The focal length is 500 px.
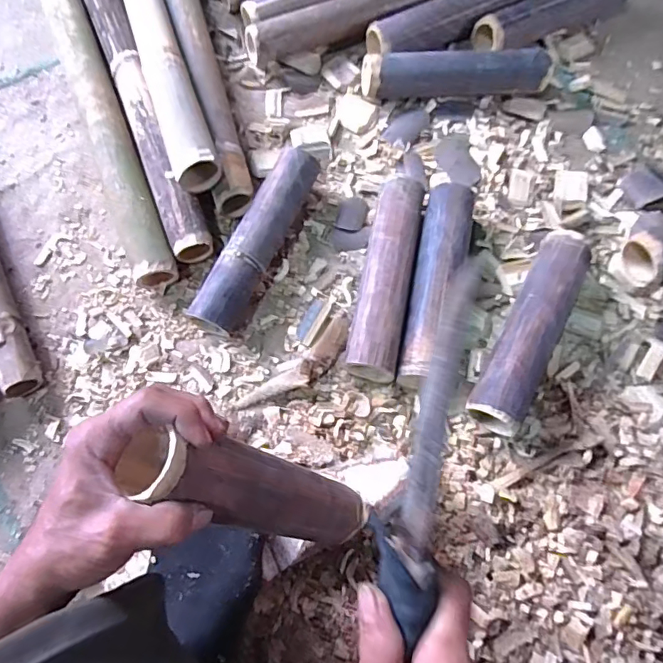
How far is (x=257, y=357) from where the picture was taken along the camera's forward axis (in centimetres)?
61.8

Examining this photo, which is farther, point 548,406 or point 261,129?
point 261,129

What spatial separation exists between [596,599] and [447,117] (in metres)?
0.636

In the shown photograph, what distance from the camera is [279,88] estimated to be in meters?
0.758

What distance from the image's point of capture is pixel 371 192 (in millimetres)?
711

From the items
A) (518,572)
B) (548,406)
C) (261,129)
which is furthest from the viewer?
(261,129)

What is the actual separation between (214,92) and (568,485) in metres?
0.670

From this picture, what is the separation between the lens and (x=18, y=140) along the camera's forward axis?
70.1 centimetres

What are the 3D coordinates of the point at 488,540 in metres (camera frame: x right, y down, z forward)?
(0.171, 0.232, 0.570)

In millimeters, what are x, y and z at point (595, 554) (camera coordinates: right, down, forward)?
(282, 241, 566)

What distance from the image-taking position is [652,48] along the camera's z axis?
0.835 metres

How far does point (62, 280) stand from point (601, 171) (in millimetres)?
763

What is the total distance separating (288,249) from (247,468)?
38.7 cm

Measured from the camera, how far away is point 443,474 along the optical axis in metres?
0.595

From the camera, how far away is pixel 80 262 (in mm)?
641

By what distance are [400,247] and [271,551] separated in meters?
0.380

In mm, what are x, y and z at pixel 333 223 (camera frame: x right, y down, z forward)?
(1, -150, 693)

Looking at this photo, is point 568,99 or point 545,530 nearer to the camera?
point 545,530

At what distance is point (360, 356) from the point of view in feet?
1.875

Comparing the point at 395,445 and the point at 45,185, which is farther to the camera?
the point at 45,185

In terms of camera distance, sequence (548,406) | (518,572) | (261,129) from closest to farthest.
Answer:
(518,572), (548,406), (261,129)

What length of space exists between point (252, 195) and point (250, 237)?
0.260 ft

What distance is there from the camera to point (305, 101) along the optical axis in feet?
2.481
